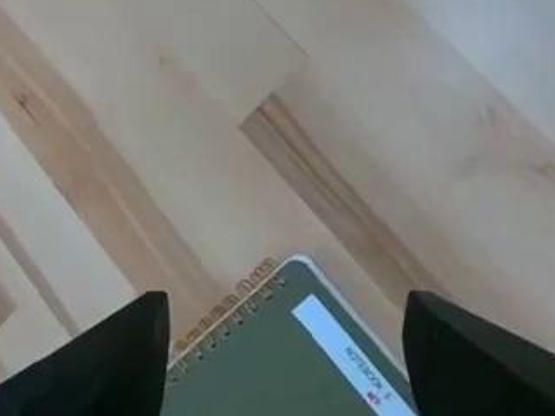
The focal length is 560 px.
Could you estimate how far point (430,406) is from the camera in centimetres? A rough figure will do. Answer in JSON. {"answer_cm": 9}
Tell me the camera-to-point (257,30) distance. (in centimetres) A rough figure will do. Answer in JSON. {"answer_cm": 25}
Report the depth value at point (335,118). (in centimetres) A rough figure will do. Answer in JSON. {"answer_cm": 24}
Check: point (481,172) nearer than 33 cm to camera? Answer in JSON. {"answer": true}
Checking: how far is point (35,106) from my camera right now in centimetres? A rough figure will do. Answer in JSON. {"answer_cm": 28}
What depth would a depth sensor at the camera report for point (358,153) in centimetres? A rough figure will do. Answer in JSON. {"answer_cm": 24}
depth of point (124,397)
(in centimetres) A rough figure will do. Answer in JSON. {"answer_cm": 8}
